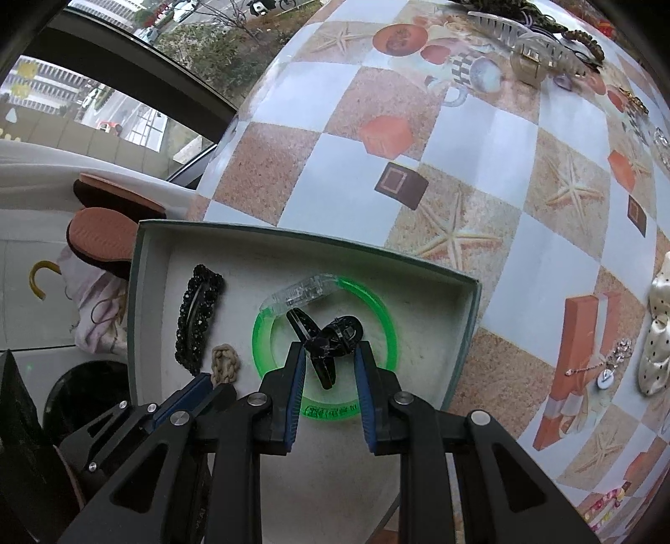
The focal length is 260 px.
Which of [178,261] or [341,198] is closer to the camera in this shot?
[341,198]

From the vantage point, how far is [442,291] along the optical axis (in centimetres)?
11.5

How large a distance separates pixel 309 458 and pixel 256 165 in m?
0.194

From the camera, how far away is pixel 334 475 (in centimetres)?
13.1

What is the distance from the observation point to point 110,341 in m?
0.369

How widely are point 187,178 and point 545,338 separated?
94.4 cm

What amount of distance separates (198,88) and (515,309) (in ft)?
2.266

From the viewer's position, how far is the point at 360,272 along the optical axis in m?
0.128

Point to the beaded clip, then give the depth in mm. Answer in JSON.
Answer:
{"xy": [197, 310], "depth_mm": 156}

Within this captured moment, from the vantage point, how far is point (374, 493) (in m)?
0.122

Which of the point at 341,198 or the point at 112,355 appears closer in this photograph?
the point at 341,198

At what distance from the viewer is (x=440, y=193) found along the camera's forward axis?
0.119m

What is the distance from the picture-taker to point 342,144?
5.36 inches

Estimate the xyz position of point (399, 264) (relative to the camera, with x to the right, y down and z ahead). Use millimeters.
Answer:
(29, -9, 102)

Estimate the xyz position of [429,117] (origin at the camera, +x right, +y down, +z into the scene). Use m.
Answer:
(0.059, -0.099, 0.119)

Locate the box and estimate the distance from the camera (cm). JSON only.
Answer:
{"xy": [465, 331], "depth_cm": 8.5}

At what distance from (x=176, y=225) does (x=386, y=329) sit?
0.445 ft

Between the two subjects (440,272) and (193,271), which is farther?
(193,271)

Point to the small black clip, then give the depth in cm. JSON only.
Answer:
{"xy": [327, 339], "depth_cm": 11.9}

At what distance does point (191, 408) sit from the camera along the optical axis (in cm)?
13.1
